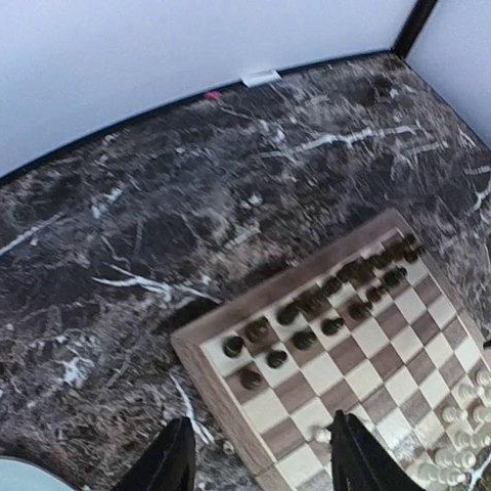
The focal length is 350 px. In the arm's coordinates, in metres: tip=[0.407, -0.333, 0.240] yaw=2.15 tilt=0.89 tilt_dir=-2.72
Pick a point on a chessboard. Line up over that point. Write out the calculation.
Chessboard: at (362, 331)
Going straight down, the gripper lands at: (217, 417)
Offset right in the image ~ 0.137 m
Offset up in the image ~ 0.076 m
Image right, in the arm's axes = (cos(yaw), sin(yaw)) = (cos(2.15), sin(2.15)) = (-0.547, 0.837)
Image up, in the arm's axes = (-sin(yaw), cos(yaw)) = (-0.837, -0.547)
Move = offset right * image right + offset up * image up = 0.137 * (-0.547, 0.837) + 0.076 * (-0.837, -0.547) = (-0.139, 0.073) m
Target = tip + move = (0.407, -0.333) + (-0.139, 0.073) = (0.268, -0.260) m
Length of the move = sqrt((-0.139)**2 + 0.073**2) = 0.157 m
Lined up before moving (within 0.02 m)? 0.157 >= 0.02, so no
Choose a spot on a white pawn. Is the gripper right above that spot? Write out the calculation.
White pawn: at (451, 414)
Going straight down, the gripper lands at: (217, 417)
Offset right in the image ~ 0.236 m
Offset up in the image ~ -0.019 m
Image right, in the arm's axes = (cos(yaw), sin(yaw)) = (cos(2.15), sin(2.15)) = (-0.547, 0.837)
Image up, in the arm's axes = (-sin(yaw), cos(yaw)) = (-0.837, -0.547)
Move = offset right * image right + offset up * image up = 0.236 * (-0.547, 0.837) + (-0.019) * (-0.837, -0.547) = (-0.113, 0.208) m
Target = tip + move = (0.407, -0.333) + (-0.113, 0.208) = (0.294, -0.125) m
Length of the move = sqrt((-0.113)**2 + 0.208**2) = 0.237 m
Lined up (within 0.02 m)? 0.237 >= 0.02, so no
